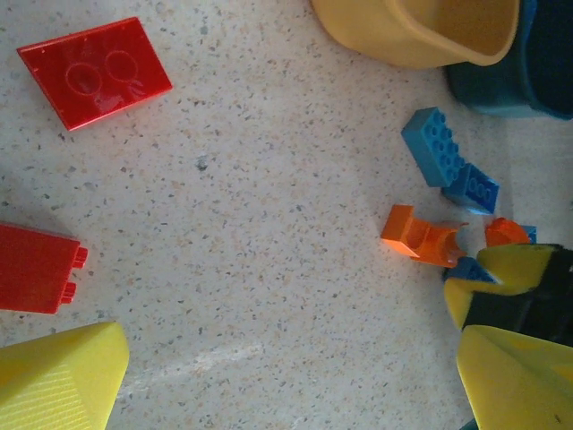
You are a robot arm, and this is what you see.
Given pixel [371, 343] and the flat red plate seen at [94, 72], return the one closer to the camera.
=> the flat red plate seen at [94, 72]
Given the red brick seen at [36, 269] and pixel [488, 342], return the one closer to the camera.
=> pixel [488, 342]
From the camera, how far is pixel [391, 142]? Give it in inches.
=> 11.2 inches
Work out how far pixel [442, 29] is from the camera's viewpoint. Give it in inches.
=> 11.4 inches
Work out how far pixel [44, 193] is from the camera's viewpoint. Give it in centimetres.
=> 15.1 centimetres
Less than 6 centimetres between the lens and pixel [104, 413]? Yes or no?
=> no
